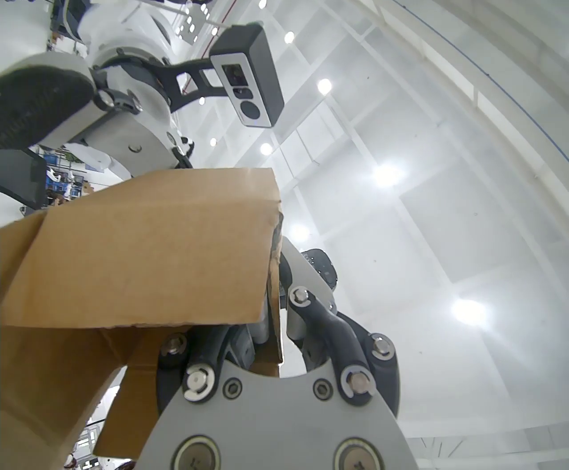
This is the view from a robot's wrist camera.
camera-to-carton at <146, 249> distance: 0.07 m.
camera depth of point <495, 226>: 3.67 m.
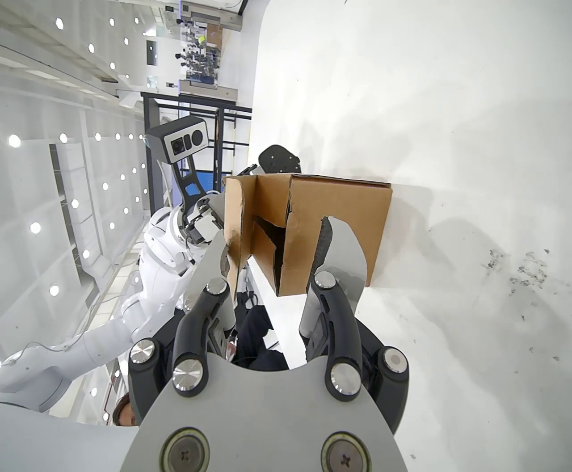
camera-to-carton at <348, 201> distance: 0.14 m.
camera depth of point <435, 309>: 0.12 m.
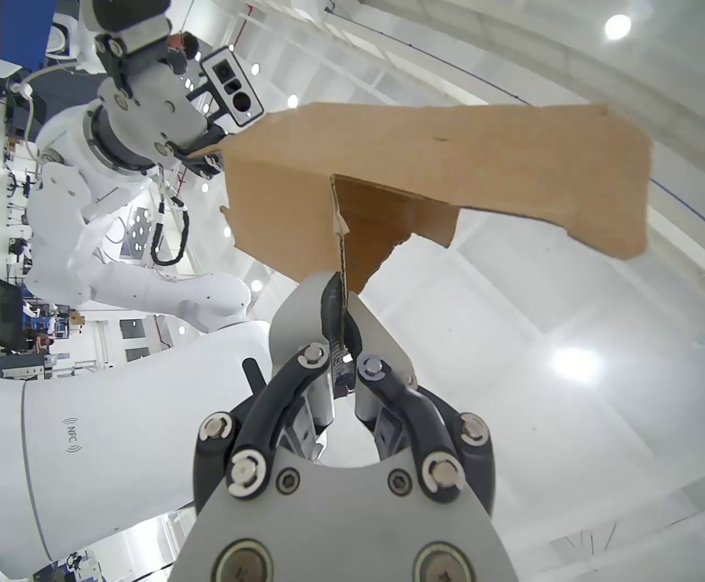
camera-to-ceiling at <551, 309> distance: 4.14 m.
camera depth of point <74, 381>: 0.32 m.
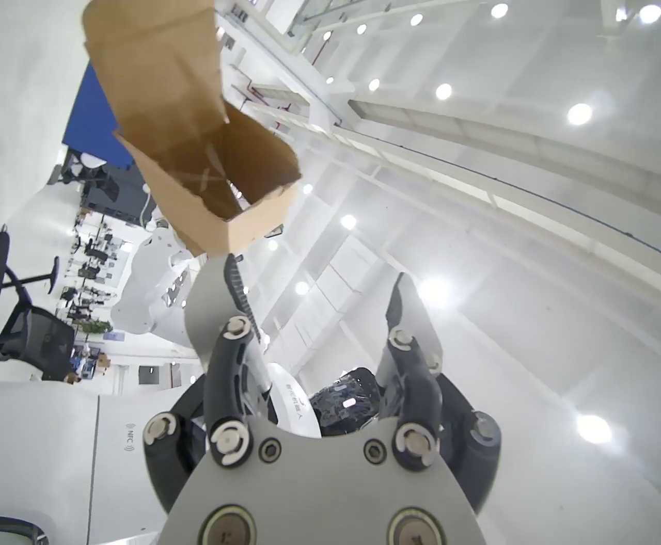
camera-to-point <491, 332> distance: 4.29 m.
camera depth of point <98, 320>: 6.41 m.
